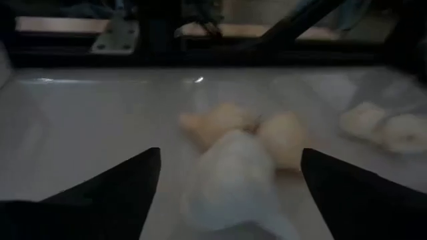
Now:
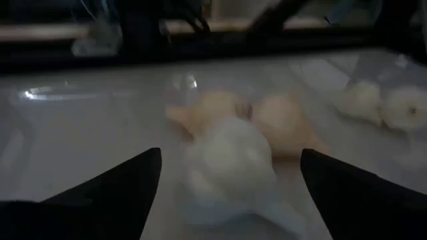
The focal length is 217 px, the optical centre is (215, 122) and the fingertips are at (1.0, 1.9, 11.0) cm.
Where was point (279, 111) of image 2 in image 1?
[286, 127]
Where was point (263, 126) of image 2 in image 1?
[268, 141]
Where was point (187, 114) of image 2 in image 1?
[196, 122]
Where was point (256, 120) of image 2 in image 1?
[262, 136]
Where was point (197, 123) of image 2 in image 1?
[206, 133]
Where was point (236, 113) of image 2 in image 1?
[243, 127]
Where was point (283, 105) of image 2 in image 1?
[289, 122]
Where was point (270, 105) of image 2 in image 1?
[279, 124]
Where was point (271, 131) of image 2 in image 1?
[275, 146]
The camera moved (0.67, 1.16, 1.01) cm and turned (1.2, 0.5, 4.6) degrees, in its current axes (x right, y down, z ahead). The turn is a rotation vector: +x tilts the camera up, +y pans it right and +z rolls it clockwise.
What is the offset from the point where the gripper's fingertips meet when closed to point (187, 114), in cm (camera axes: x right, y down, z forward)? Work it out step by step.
Match in image 1: (196, 122)
Lens distortion: small
Without the rotation = (196, 122) rotated by (-1.2, -0.5, -4.6) degrees = (194, 128)
Shift in y = 128 − 114 = 14 px
Pixels from centre = 128 − 122 = 6 px
Depth = (focal length × move down − pixels from centre × move ahead) ÷ shift = (217 × 1.16 − 6 × 1.01) ÷ 14 = (251.72 − 6.06) ÷ 14 = 245.66 ÷ 14 = 17.5 cm
Right of the camera = (x − centre x) × depth ÷ focal length = (187 − 215) × 17.5 ÷ 217 = -2.3 cm
Down from the camera = (y − centre y) × depth ÷ focal length = (114 − 122) × 17.5 ÷ 217 = -0.6 cm
From the fingertips = (right, down, depth) − fingertips = (-2.3, -0.6, 17.5) − (1.0, 1.9, 11.0) = (-3.3, -2.5, 6.5) cm
Would closing now pinch that exact spot? no
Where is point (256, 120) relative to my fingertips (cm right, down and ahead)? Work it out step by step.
Match in image 1: (262, 136)
Lens distortion: small
Without the rotation = (262, 136) rotated by (-1.2, -0.5, -4.6) degrees = (261, 137)
Shift in y = 137 − 120 = 17 px
Pixels from centre = 137 − 122 = 15 px
Depth = (focal length × move down − pixels from centre × move ahead) ÷ shift = (217 × 1.16 − 15 × 1.01) ÷ 17 = (251.72 − 15.15) ÷ 17 = 236.57 ÷ 17 = 13.9 cm
Right of the camera = (x − centre x) × depth ÷ focal length = (256 − 215) × 13.9 ÷ 217 = 2.6 cm
Down from the camera = (y − centre y) × depth ÷ focal length = (120 − 122) × 13.9 ÷ 217 = -0.1 cm
From the fingertips = (right, down, depth) − fingertips = (2.6, -0.1, 13.9) − (1.0, 1.9, 11.0) = (1.6, -2.0, 2.9) cm
Would closing now pinch that exact spot? no
